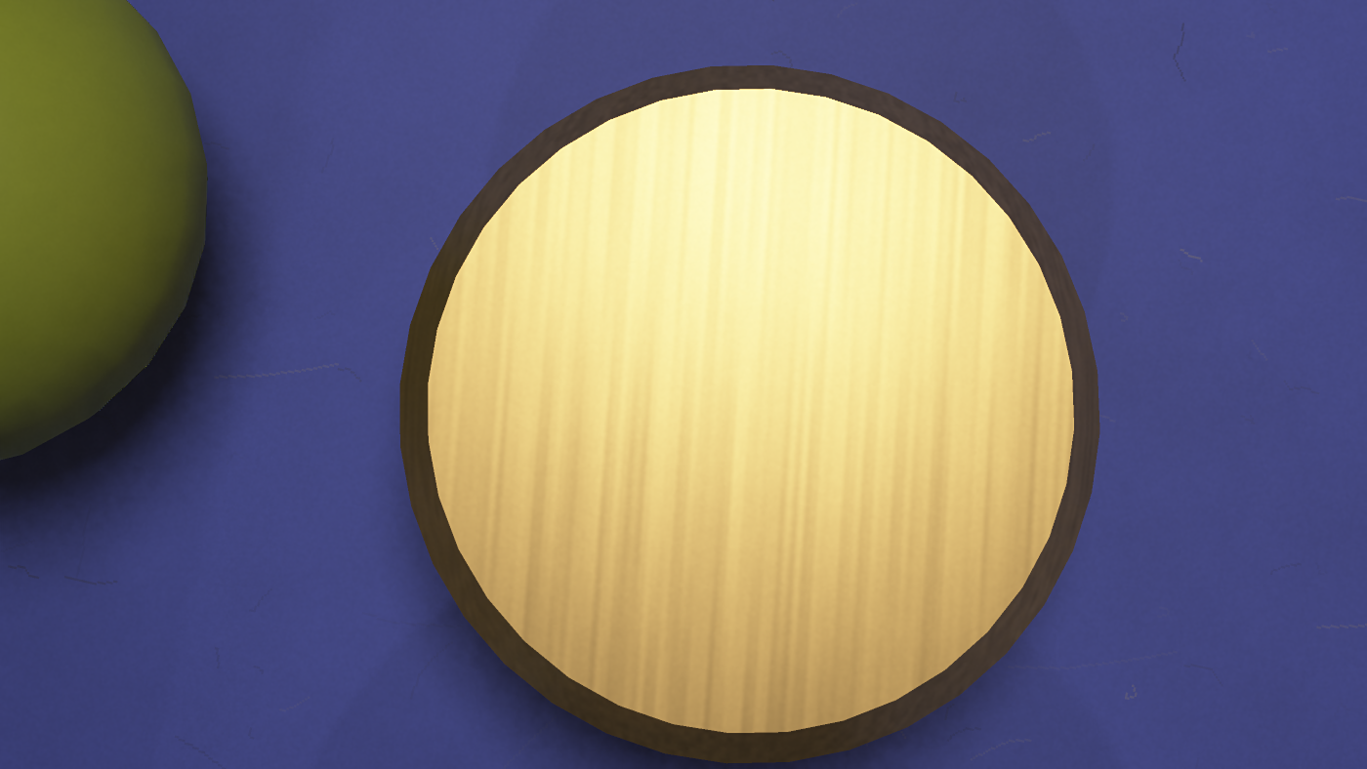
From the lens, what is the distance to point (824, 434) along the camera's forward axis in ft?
0.69

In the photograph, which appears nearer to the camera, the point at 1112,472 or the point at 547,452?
the point at 547,452

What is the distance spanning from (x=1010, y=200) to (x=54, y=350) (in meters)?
0.11

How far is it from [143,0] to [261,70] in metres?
0.02

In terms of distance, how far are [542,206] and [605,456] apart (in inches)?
1.22

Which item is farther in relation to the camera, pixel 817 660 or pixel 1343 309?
pixel 1343 309

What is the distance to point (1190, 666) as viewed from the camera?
9.51 inches

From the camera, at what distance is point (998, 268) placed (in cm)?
21.1

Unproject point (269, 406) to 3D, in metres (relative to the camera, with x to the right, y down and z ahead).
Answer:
(-0.058, 0.003, 0.245)

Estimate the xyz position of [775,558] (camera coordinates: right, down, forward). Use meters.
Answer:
(0.011, 0.021, 0.208)

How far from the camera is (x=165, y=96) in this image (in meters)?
0.21

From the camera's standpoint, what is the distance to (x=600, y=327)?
210mm

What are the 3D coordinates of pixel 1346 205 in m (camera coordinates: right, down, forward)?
(0.093, -0.025, 0.247)

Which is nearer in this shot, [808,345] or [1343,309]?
[808,345]

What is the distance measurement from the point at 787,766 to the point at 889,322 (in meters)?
0.07

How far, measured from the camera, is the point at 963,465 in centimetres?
20.9

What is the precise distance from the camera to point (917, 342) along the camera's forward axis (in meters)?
0.21

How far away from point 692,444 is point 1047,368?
4.3cm

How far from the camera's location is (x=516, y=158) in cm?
21.5

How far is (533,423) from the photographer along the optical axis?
8.24 inches

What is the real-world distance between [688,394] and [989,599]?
43 mm
